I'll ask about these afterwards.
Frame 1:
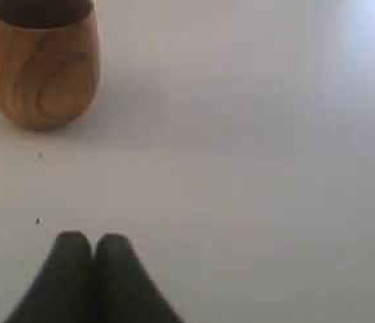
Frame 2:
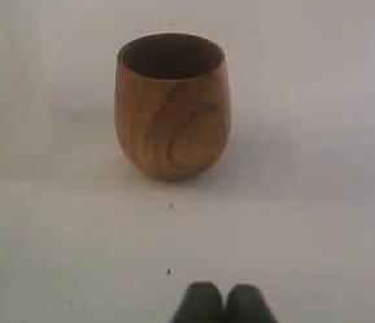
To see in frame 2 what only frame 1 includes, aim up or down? down
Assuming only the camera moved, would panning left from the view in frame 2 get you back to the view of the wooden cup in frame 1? no
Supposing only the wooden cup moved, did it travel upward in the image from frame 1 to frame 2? no
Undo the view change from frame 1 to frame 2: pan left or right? right
